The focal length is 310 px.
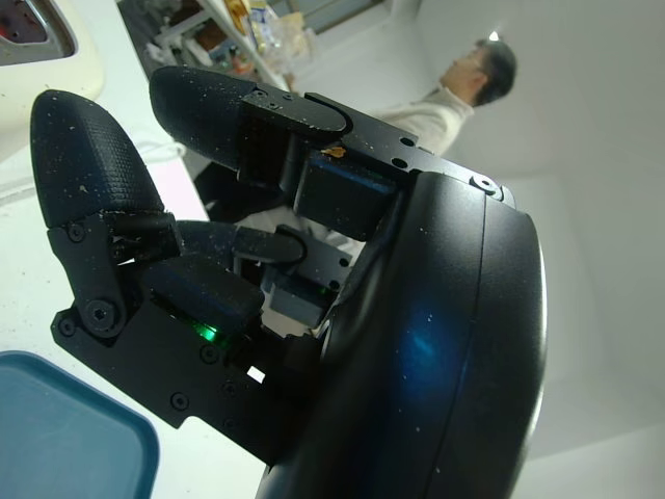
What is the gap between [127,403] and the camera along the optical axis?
27.8 cm

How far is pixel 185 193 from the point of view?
51.0 cm

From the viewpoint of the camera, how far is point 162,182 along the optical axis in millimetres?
461
